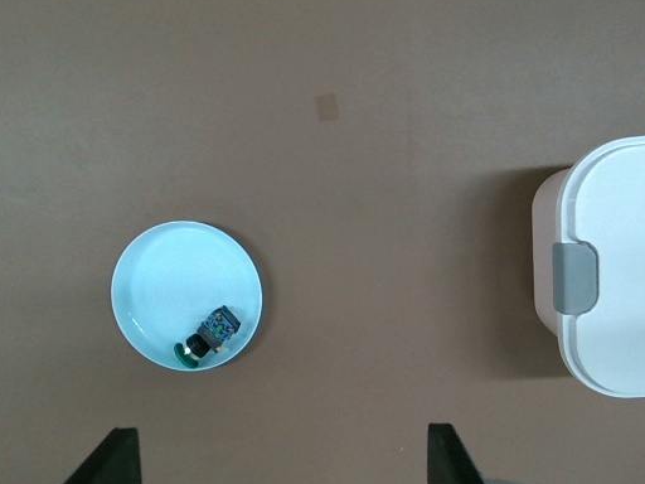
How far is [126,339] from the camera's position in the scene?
0.596 m

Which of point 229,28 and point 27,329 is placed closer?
point 229,28

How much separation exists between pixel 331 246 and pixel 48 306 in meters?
0.370

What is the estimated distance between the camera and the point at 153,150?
0.589 metres

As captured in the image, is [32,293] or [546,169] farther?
[32,293]

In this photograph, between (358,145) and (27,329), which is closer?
(358,145)

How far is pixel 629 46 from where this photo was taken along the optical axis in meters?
0.557

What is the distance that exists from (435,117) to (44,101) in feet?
1.539

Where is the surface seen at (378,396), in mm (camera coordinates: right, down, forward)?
(70, 194, 610)

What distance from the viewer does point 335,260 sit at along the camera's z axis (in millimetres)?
594

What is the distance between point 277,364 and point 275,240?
0.516ft

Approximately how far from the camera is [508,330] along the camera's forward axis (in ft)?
1.954

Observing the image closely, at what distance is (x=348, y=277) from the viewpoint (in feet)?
1.956

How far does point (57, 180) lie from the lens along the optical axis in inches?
23.50

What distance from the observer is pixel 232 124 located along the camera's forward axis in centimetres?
58.2

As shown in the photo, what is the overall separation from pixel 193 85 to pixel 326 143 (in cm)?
17.3

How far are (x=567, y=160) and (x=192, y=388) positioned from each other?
1.758ft

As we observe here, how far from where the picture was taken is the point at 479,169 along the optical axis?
577mm

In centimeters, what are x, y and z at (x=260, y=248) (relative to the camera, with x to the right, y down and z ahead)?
(-7.6, 0.9, 59.6)

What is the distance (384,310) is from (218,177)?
0.259m

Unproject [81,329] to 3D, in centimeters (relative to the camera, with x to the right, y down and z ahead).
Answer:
(-30.8, 11.2, 61.5)
